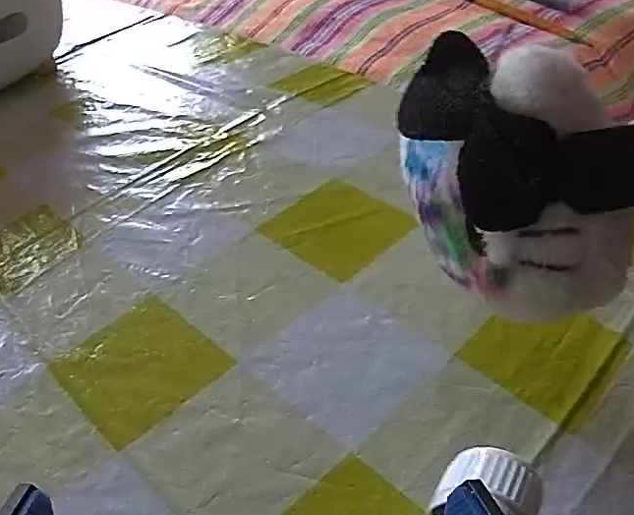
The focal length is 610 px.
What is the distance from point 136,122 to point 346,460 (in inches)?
10.83

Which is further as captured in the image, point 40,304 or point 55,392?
point 40,304

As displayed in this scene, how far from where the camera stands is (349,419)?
0.668 feet

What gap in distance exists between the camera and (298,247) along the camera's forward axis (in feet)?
0.898

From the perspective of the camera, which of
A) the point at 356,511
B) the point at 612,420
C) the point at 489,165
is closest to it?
the point at 489,165

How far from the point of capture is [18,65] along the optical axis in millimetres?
434

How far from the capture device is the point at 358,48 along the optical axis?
1.555 ft

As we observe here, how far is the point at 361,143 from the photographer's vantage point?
0.342m

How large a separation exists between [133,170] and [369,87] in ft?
0.545

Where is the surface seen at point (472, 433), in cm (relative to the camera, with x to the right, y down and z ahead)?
(5.4, 5.9, 19.7)

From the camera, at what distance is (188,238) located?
0.283 m

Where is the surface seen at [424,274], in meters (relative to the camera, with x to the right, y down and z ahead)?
(0.046, 0.007, 0.257)

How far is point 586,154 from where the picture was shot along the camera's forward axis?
5.06 inches

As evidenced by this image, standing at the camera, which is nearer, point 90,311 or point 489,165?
point 489,165

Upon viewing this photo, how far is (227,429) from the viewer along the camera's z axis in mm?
201

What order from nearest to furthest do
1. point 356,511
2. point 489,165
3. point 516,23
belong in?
point 489,165 → point 356,511 → point 516,23

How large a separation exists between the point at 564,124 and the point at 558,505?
120 millimetres

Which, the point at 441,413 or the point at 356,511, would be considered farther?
the point at 441,413

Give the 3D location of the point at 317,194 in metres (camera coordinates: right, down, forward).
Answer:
(0.001, -0.032, 0.305)

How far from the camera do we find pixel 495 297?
0.502ft

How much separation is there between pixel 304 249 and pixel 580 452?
0.147 meters

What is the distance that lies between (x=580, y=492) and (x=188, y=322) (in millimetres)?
163

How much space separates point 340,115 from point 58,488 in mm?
270
